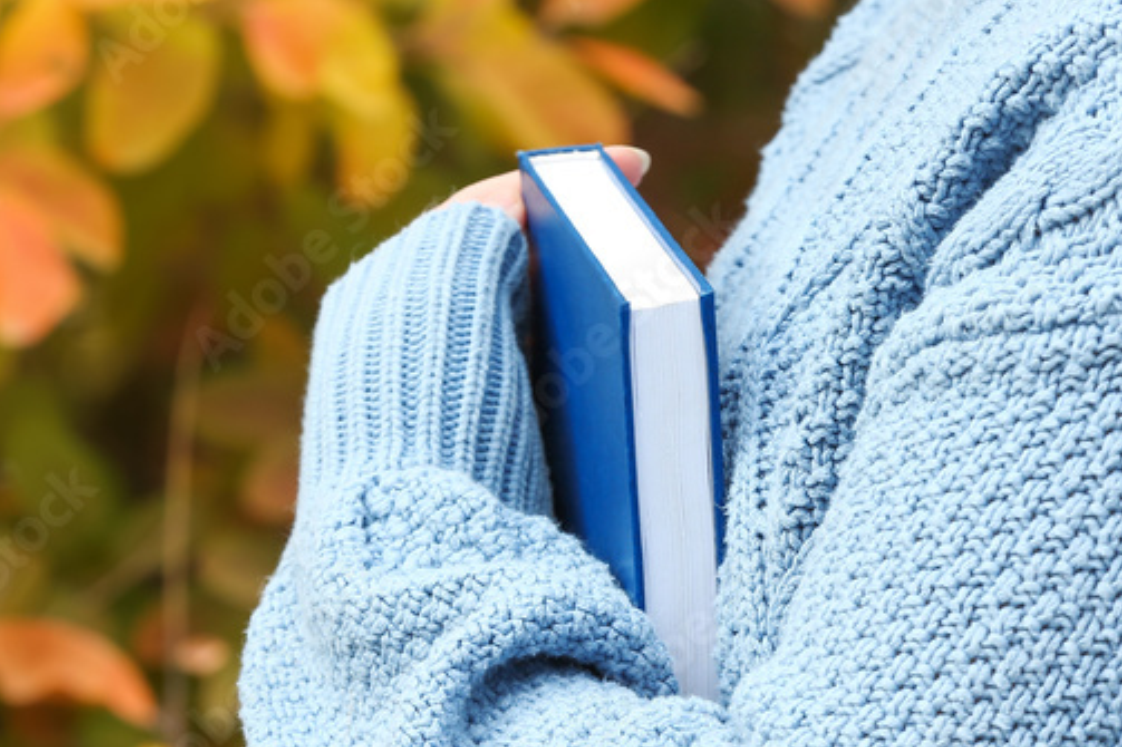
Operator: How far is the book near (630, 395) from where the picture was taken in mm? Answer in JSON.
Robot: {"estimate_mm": 851}
